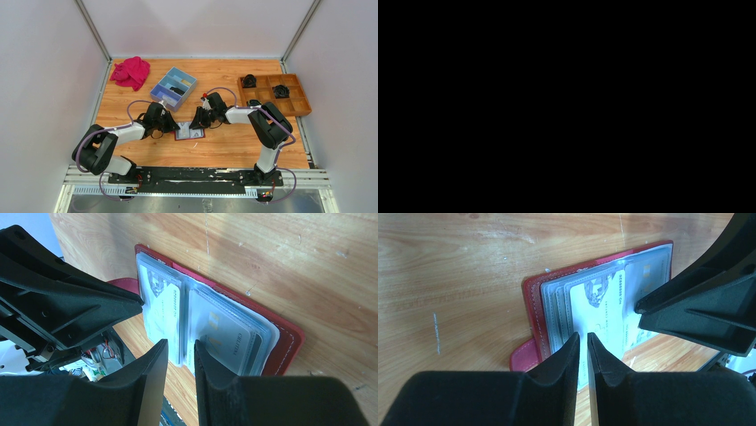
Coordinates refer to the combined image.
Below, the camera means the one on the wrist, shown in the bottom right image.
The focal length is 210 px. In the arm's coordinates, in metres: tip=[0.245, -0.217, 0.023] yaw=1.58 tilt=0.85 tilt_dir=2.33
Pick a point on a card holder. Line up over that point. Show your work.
Card holder: at (532, 303)
Where the gripper would land: (566, 327)
Offset right in the picture ≈ -0.029 m
Offset up in the picture ≈ 0.025 m
Picture right, in the arm's axes = (cos(yaw), sin(yaw)) = (cos(1.58), sin(1.58)) = (-0.009, 1.000)
Picture up, in the arm's axes = (-sin(yaw), cos(yaw)) = (-1.000, -0.009)
Move = offset right × picture right + offset up × picture up = -0.029 × (-0.009, 1.000) + 0.025 × (-1.000, -0.009) = (-0.025, -0.029) m
Target = tip + move = (0.245, -0.217) + (-0.025, -0.029) = (0.220, -0.246) m
Length of the move = √((-0.025)² + (-0.029)²) = 0.038 m
Lined up already (within 0.02 m)? 0.038 ≥ 0.02, so no
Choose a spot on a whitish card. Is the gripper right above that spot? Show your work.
Whitish card: at (604, 308)
Where the gripper would land: (566, 327)
Offset right in the picture ≈ 0.031 m
Offset up in the picture ≈ 0.012 m
Picture right, in the arm's axes = (cos(yaw), sin(yaw)) = (cos(1.58), sin(1.58)) = (-0.009, 1.000)
Picture up, in the arm's axes = (-sin(yaw), cos(yaw)) = (-1.000, -0.009)
Move = offset right × picture right + offset up × picture up = 0.031 × (-0.009, 1.000) + 0.012 × (-1.000, -0.009) = (-0.012, 0.031) m
Target = tip + move = (0.245, -0.217) + (-0.012, 0.031) = (0.233, -0.186) m
Length of the move = √((-0.012)² + 0.031²) = 0.033 m
Lined up (within 0.02 m)? 0.033 ≥ 0.02, so no
